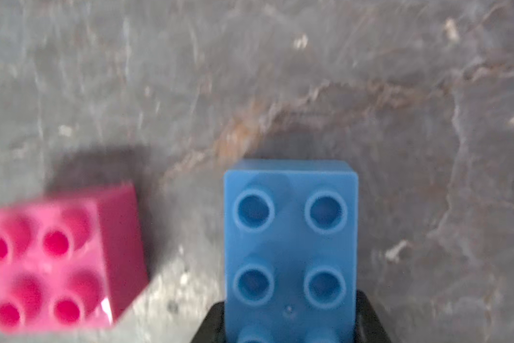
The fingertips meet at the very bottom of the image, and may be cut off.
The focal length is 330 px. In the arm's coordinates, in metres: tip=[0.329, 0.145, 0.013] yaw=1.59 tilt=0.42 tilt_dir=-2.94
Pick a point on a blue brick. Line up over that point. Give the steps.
Blue brick: at (291, 243)
Going straight down, the gripper lands at: (284, 328)
Gap right in the picture ~ 0.003 m
Gap up in the picture ~ 0.029 m
Picture right, in the arm's axes = (cos(yaw), sin(yaw)) = (cos(1.59), sin(1.59)) = (-0.019, 1.000)
Picture up, in the arm's axes = (-sin(yaw), cos(yaw)) = (-1.000, -0.019)
Move = gap right * picture right + gap up * picture up = 0.003 * (-0.019, 1.000) + 0.029 * (-1.000, -0.019) = (-0.029, 0.002) m
Goal = tip + move = (0.329, 0.145) + (-0.029, 0.002) = (0.300, 0.147) m
Length of the move = sqrt((-0.029)**2 + 0.002**2) = 0.029 m
Lined up already (within 0.02 m)? 0.029 >= 0.02, so no
